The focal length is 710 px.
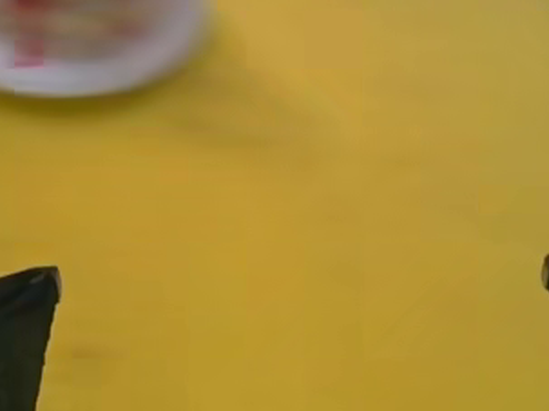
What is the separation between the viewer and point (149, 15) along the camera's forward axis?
0.252m

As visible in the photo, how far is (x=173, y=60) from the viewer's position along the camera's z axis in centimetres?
26.0

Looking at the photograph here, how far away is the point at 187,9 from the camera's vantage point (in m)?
0.271

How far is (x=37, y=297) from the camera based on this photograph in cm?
9.2

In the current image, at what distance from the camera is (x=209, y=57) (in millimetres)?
290

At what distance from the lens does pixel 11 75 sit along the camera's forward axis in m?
0.239
